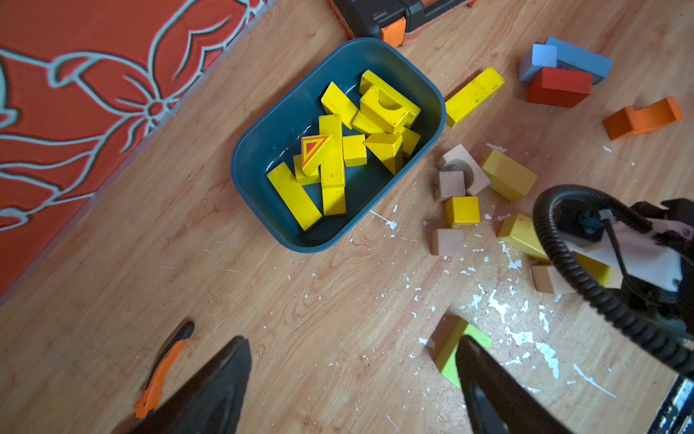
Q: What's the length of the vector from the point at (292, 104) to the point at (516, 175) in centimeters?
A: ~29 centimetres
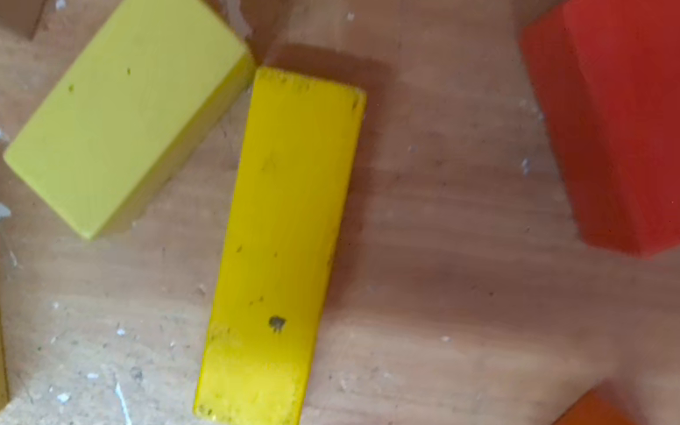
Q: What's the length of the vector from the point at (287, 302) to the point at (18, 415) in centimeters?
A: ~9 centimetres
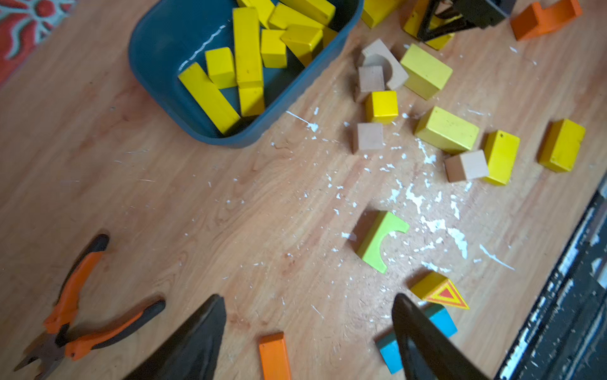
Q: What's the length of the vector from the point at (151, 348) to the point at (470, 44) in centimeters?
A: ~55 centimetres
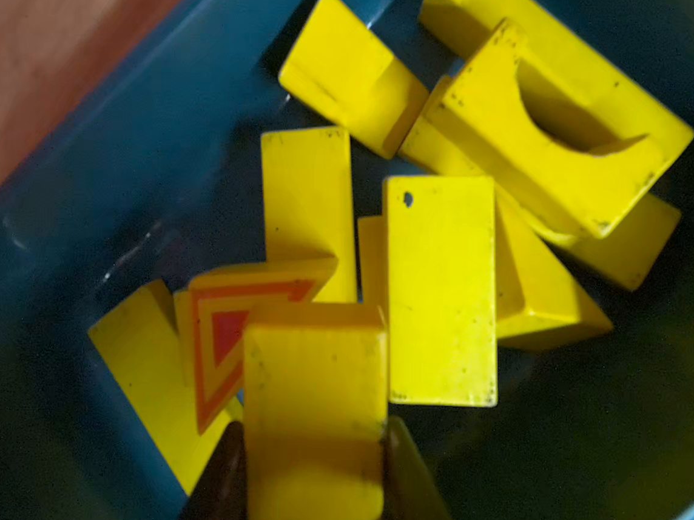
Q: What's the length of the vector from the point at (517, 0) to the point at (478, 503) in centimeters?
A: ~15 centimetres
